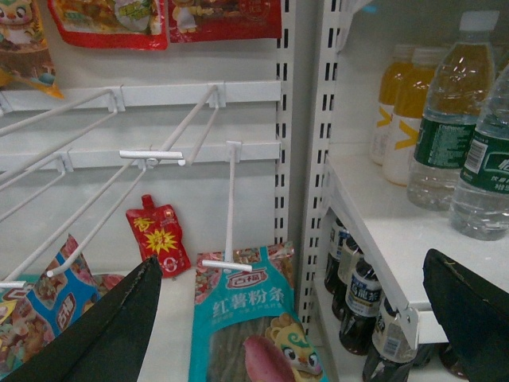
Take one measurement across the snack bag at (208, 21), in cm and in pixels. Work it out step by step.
True size ≈ 14.5 cm
Edge pixels: (169, 21), (281, 21)
Apparent size = 281 - 169 = 112 px
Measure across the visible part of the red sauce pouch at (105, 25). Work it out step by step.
True size ≈ 13.8 cm
Edge pixels: (56, 25), (165, 25)
Apparent size = 165 - 56 = 109 px
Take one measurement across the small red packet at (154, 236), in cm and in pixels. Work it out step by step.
True size ≈ 8.7 cm
Edge pixels: (138, 243), (180, 227)
Apparent size = sqrt((180 - 138)^2 + (243 - 227)^2) = 45 px
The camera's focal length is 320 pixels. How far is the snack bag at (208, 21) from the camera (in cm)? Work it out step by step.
Distance = focal length * true size / apparent size = 320 * 14.5 / 112 = 41.4 cm
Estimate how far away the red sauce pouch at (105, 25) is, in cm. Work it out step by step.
Distance = focal length * true size / apparent size = 320 * 13.8 / 109 = 40.5 cm
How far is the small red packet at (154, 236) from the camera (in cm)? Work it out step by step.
Distance = focal length * true size / apparent size = 320 * 8.7 / 45 = 61.9 cm
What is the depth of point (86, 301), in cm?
41.2
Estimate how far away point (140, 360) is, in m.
0.086
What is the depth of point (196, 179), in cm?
57.8
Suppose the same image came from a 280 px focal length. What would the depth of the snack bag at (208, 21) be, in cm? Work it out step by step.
Distance = focal length * true size / apparent size = 280 * 14.5 / 112 = 36.2 cm
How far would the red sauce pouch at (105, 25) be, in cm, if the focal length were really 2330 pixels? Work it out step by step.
Distance = focal length * true size / apparent size = 2330 * 13.8 / 109 = 295.0 cm
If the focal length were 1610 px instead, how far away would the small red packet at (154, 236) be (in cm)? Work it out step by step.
Distance = focal length * true size / apparent size = 1610 * 8.7 / 45 = 311.3 cm
